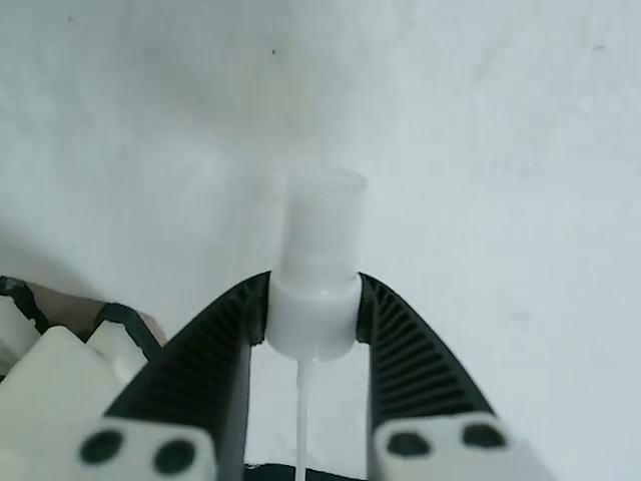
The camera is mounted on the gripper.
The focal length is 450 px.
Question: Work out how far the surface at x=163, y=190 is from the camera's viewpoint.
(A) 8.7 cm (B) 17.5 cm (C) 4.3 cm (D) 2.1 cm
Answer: (B)

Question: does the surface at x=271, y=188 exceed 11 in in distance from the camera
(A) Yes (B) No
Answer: (B)

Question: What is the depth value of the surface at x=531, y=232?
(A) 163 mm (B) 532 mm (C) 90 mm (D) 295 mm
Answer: (A)

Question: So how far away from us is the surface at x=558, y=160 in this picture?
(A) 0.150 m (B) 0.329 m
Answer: (A)

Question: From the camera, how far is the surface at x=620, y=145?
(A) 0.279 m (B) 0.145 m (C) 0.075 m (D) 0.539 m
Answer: (B)

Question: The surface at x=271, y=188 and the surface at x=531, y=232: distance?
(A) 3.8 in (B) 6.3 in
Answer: (A)

